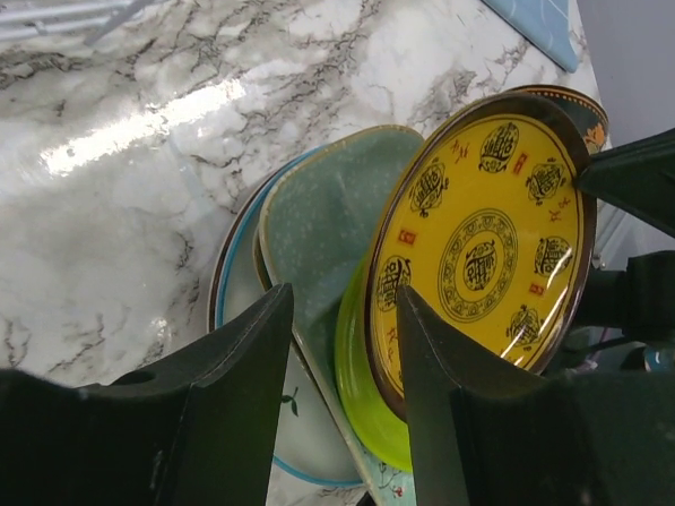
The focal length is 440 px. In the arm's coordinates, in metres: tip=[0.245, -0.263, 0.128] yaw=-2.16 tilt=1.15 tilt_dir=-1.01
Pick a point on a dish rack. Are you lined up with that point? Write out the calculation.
Dish rack: at (92, 1)
Going straight down, the gripper lands at: (227, 293)
Gap right in the picture ~ -0.061 m
Gap up in the picture ~ 0.133 m
Picture right, in the arm's axes = (cos(yaw), sin(yaw)) = (cos(-2.16), sin(-2.16)) = (-0.556, -0.831)
Picture up, in the arm's axes = (-sin(yaw), cos(yaw)) = (0.831, -0.556)
Move = gap right * picture right + gap up * picture up = -0.061 * (-0.556, -0.831) + 0.133 * (0.831, -0.556) = (0.144, -0.023) m
New position = tip + move = (0.245, -0.263) + (0.144, -0.023) = (0.389, -0.286) m
Distance to move = sqrt(0.144**2 + (-0.023)**2) = 0.146 m
Lined up (within 0.02 m)? 0.146 >= 0.02, so no
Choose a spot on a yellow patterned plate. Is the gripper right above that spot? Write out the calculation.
Yellow patterned plate: at (486, 229)
Going straight down, the gripper lands at: (227, 293)
Gap right in the picture ~ 0.082 m
Gap up in the picture ~ 0.029 m
Picture right, in the arm's axes = (cos(yaw), sin(yaw)) = (cos(-2.16), sin(-2.16)) = (-0.556, -0.831)
Picture up, in the arm's axes = (-sin(yaw), cos(yaw)) = (0.831, -0.556)
Move = gap right * picture right + gap up * picture up = 0.082 * (-0.556, -0.831) + 0.029 * (0.831, -0.556) = (-0.021, -0.084) m
New position = tip + move = (0.245, -0.263) + (-0.021, -0.084) = (0.224, -0.347) m
Distance to move = sqrt((-0.021)**2 + (-0.084)**2) = 0.087 m
Lined up (within 0.02 m)? 0.087 >= 0.02, so no
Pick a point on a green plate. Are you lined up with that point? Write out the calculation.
Green plate: at (383, 432)
Going straight down, the gripper lands at: (227, 293)
Gap right in the picture ~ 0.067 m
Gap up in the picture ~ -0.070 m
Picture right, in the arm's axes = (cos(yaw), sin(yaw)) = (cos(-2.16), sin(-2.16)) = (-0.556, -0.831)
Picture up, in the arm's axes = (-sin(yaw), cos(yaw)) = (0.831, -0.556)
Move = gap right * picture right + gap up * picture up = 0.067 * (-0.556, -0.831) + (-0.070) * (0.831, -0.556) = (-0.095, -0.017) m
New position = tip + move = (0.245, -0.263) + (-0.095, -0.017) = (0.150, -0.280) m
Distance to move = sqrt((-0.095)**2 + (-0.017)**2) = 0.097 m
Lined up (within 0.02 m)? 0.097 >= 0.02, so no
